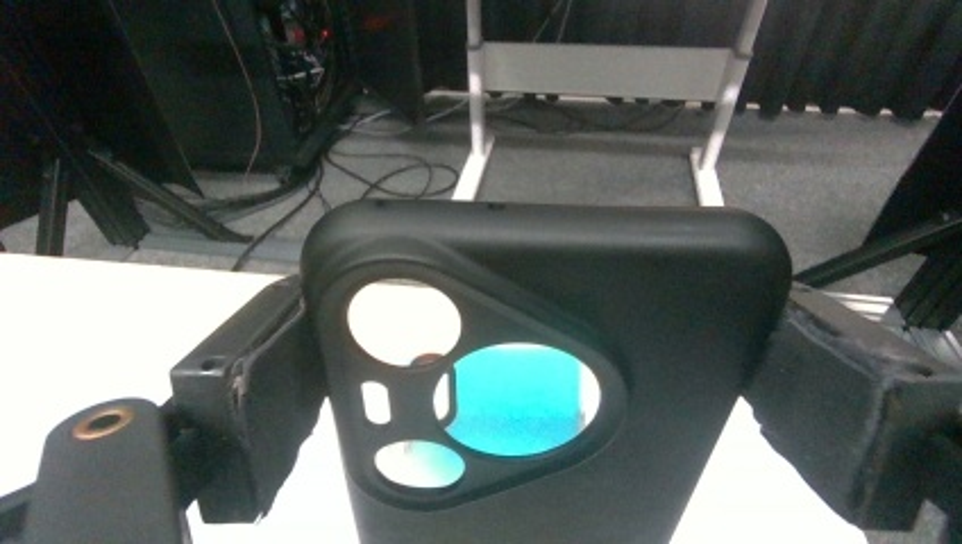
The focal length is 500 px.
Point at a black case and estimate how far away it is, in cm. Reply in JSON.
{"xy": [645, 289], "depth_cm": 7.5}
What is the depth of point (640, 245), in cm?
7.2
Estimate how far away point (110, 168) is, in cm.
130.3
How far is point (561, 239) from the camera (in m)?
0.07
